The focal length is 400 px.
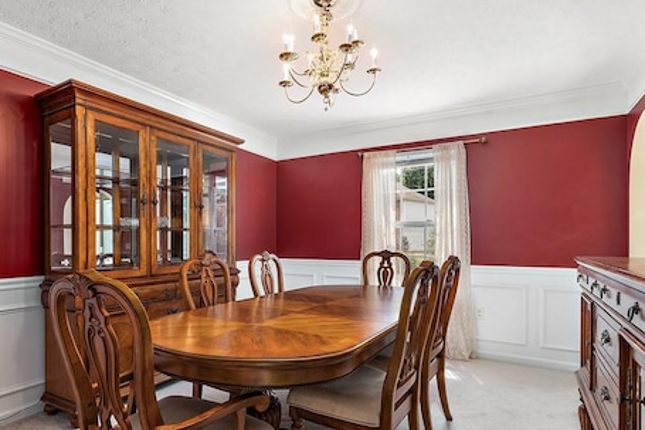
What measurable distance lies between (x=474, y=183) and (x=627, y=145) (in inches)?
46.6

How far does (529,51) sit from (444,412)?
2421 millimetres

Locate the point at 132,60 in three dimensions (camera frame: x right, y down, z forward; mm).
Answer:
(-1351, -1086, 2839)

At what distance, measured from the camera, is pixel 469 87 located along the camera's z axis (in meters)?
3.48

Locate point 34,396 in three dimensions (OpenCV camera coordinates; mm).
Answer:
(-1871, 1180, 2414)

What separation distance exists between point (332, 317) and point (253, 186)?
2.98m

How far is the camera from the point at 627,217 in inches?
138

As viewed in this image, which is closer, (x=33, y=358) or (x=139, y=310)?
(x=139, y=310)

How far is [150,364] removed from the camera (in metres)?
1.03

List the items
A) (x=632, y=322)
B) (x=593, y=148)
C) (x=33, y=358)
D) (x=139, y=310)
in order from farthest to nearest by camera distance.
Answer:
(x=593, y=148) → (x=33, y=358) → (x=632, y=322) → (x=139, y=310)

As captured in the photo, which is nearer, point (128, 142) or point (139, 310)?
point (139, 310)

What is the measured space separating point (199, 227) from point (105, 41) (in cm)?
146

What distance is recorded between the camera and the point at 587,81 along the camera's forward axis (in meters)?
3.43

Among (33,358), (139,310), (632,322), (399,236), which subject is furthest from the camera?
(399,236)

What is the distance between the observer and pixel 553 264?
3725 millimetres

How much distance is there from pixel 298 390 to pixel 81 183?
182 centimetres

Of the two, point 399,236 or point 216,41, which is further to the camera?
point 399,236

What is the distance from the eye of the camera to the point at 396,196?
14.6 feet

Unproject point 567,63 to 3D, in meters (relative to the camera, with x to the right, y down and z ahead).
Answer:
(1.74, -1.07, 3.08)

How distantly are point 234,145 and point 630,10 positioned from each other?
2.87 metres

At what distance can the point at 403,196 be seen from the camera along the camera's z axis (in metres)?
4.45

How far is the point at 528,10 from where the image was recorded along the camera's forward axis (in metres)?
2.36

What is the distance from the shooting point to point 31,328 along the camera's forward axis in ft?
8.07
